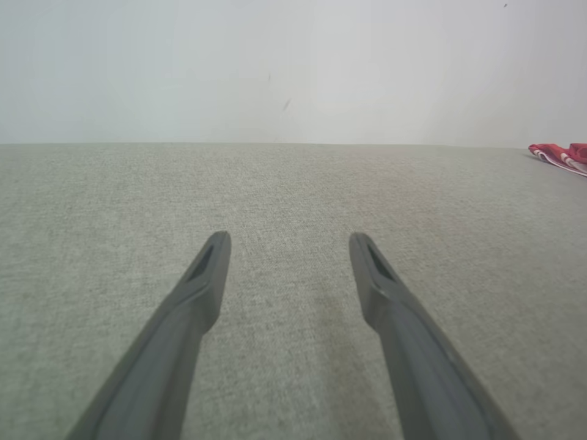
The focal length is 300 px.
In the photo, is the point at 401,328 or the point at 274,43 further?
the point at 274,43

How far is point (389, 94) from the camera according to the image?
1.809ft

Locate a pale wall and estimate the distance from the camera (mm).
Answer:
[279,67], 453 mm

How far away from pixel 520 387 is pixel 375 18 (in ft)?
1.713

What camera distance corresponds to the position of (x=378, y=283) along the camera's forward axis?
3.46 inches

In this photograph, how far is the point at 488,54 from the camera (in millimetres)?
587

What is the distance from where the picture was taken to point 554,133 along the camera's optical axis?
781mm

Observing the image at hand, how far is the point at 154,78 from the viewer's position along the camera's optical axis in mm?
396

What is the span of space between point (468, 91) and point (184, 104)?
55.4 centimetres

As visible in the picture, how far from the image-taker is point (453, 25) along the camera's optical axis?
52.7cm

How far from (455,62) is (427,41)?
0.084 m

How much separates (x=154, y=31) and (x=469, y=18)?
0.523 metres

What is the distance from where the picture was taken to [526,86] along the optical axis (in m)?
0.671

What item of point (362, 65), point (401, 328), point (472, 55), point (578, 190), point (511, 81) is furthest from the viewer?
point (511, 81)

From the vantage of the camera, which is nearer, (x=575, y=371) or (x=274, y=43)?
(x=575, y=371)

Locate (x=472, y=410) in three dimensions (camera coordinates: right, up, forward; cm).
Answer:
(3.5, -3.7, 5.6)

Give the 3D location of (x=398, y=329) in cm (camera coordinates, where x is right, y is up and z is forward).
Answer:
(2.7, -2.8, 7.7)

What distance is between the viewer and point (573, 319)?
0.137 m
